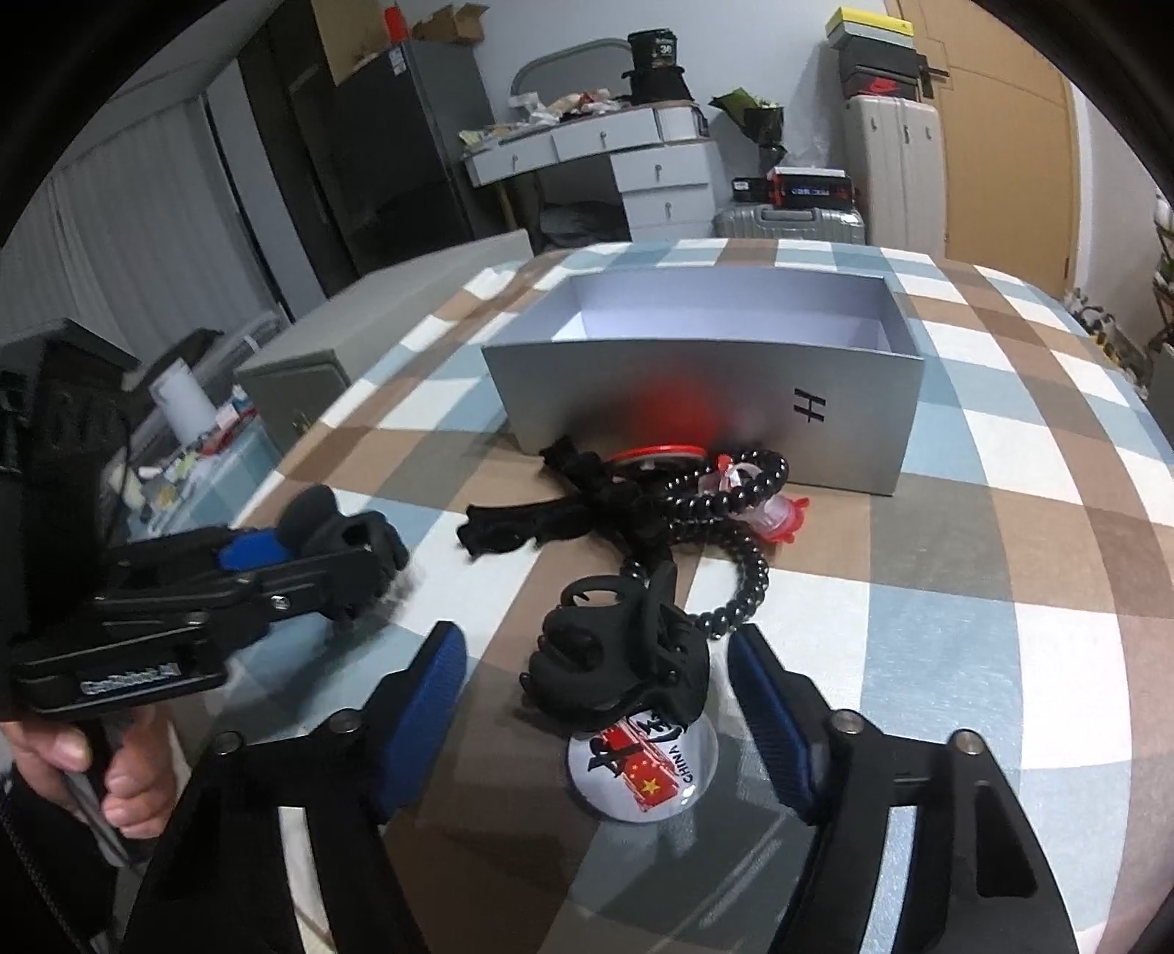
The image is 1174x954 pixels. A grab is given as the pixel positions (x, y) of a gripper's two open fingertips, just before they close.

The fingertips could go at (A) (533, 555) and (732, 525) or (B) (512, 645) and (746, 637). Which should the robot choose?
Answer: B

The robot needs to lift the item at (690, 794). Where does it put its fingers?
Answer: [[496, 638], [776, 654]]

